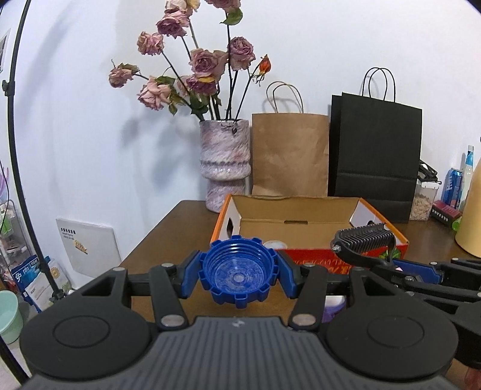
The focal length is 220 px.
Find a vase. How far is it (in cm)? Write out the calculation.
Pixel: (224, 140)
Opposite edges: (200, 166), (250, 165)
Apparent size = √((250 - 200)² + (166 - 165)²) = 50 px
Physical size ≈ 12.6 cm
Distance = focal length × physical size / apparent size = 220 × 12.6 / 50 = 55.4 cm
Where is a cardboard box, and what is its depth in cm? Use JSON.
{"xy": [306, 224], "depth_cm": 52.3}
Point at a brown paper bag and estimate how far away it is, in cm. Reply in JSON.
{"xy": [289, 144], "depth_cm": 55.2}
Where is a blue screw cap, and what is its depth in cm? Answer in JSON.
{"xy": [239, 270], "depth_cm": 14.2}
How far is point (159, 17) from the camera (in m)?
0.507
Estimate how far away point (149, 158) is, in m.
0.687
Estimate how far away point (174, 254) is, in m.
0.405
